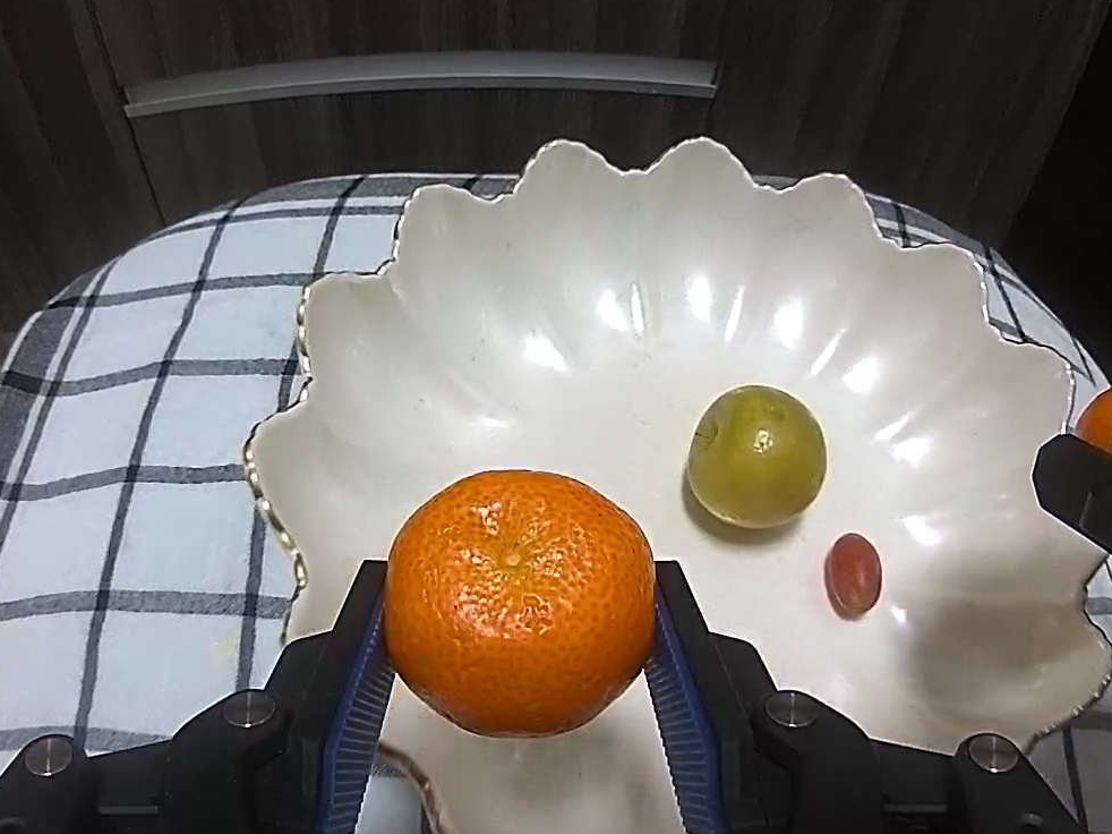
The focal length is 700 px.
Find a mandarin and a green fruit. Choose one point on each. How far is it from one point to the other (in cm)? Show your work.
Mandarin: at (516, 600), depth ≈ 9.1 cm
Green fruit: at (755, 471), depth ≈ 20.8 cm
Gap in the image plane ≈ 7.4 cm
Depth gap = 20.8 − 9.1 = 11.7 cm
Total distance = √(gap in the image plane² + depth gap²) = √(7.4² + 11.7²) = 13.8 cm
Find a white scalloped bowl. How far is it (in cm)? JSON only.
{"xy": [567, 323], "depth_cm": 28.2}
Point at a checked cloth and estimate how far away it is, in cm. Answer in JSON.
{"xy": [108, 579], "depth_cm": 22.0}
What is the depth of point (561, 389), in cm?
27.3
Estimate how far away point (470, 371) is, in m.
0.264
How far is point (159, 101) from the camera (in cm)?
57.5
